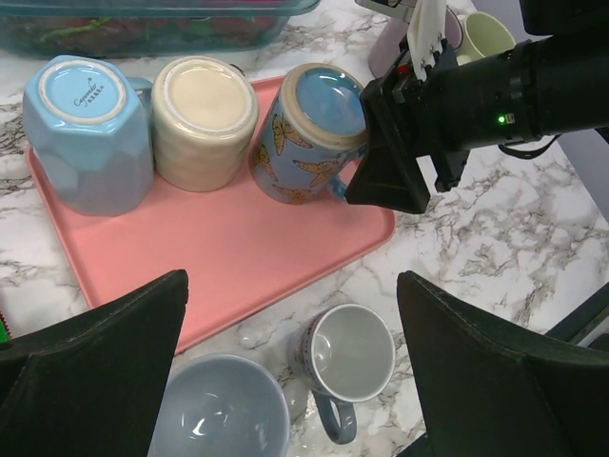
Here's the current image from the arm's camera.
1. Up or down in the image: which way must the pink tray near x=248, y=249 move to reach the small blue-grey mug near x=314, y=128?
Up
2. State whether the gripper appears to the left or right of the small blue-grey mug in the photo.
Left
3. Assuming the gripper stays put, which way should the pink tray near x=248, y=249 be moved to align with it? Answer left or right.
Right
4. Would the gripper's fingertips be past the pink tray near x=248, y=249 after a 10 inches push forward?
Yes
